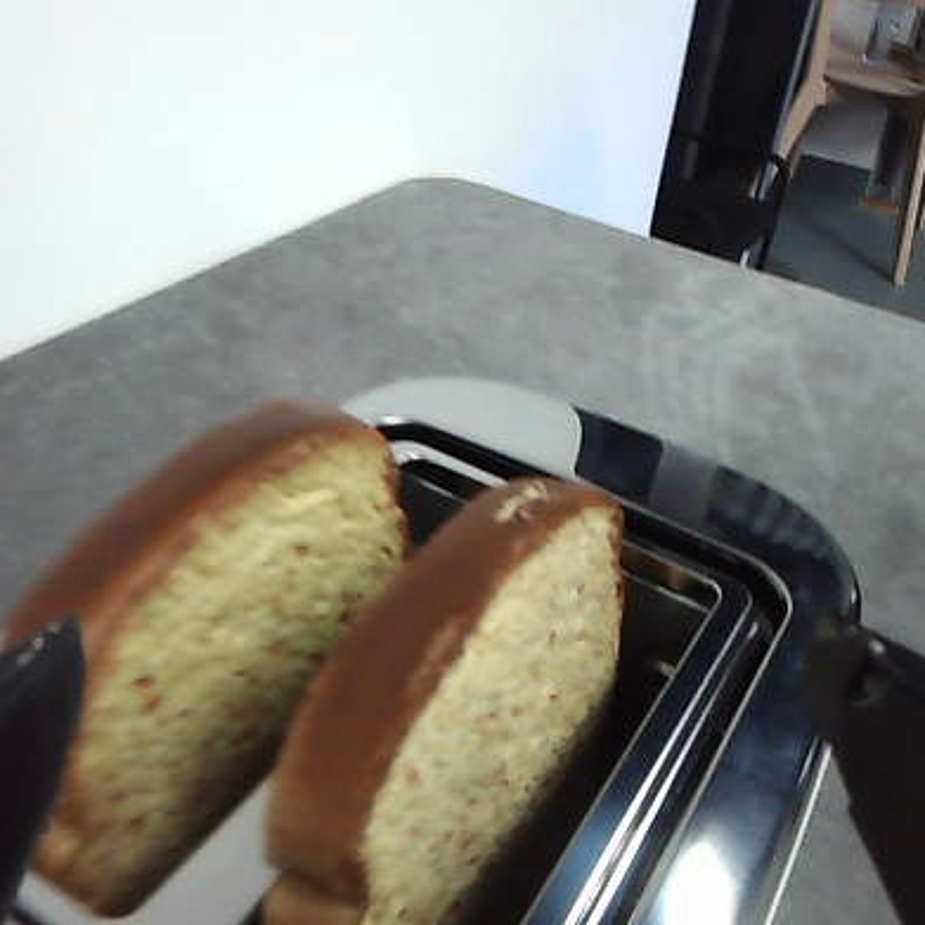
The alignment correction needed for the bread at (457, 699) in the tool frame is 0.1cm to the right and 3.5cm down.
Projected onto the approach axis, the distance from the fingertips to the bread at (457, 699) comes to 4.1cm.
